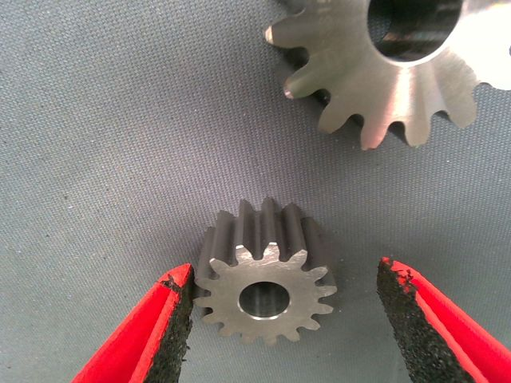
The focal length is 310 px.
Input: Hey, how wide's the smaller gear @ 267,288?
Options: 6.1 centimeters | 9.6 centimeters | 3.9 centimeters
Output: 3.9 centimeters
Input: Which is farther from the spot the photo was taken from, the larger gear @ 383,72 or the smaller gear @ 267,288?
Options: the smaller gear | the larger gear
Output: the smaller gear
